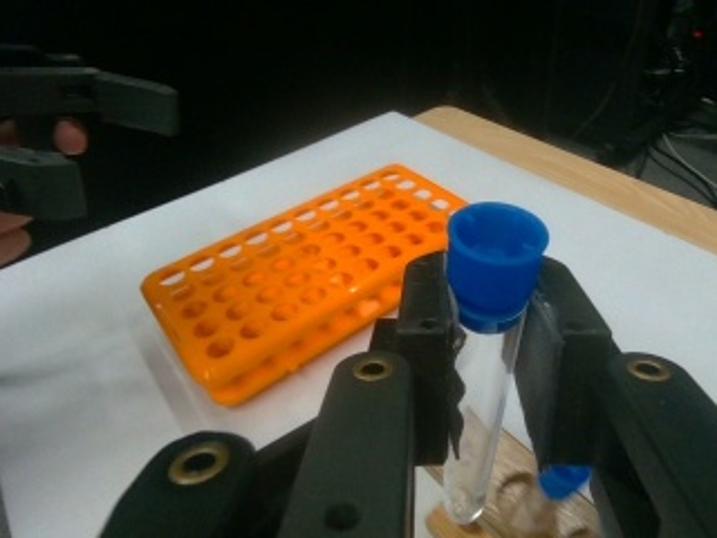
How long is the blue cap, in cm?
2.0 centimetres.
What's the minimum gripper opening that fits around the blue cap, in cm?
1.3 centimetres.
